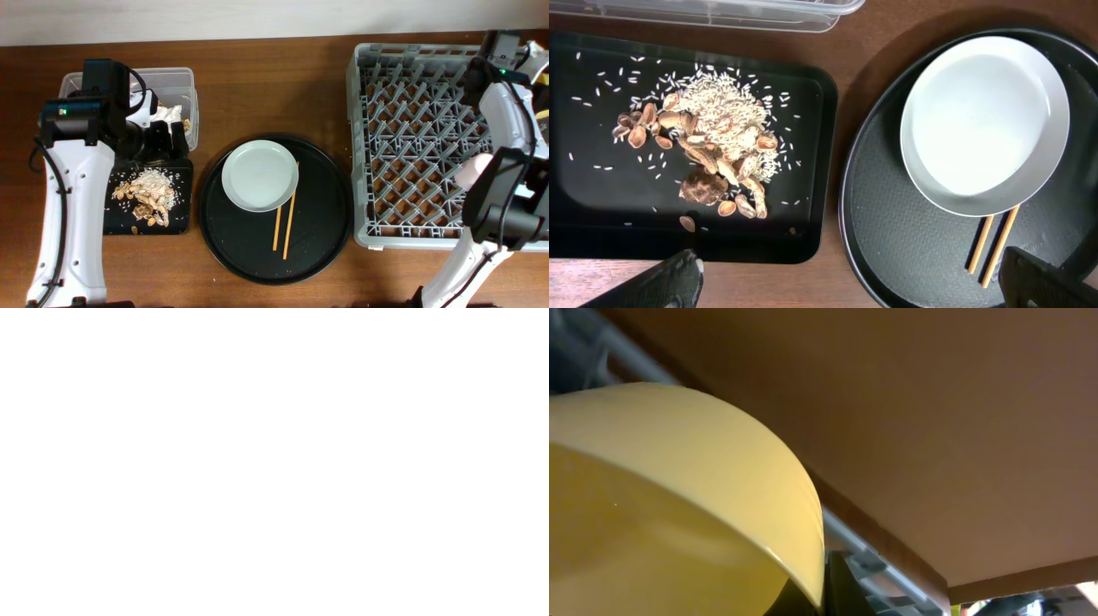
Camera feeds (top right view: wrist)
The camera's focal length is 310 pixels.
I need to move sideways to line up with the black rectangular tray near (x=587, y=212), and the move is 25.5 centimeters to the left.
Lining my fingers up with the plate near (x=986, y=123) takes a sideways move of 14.7 centimeters to the right.
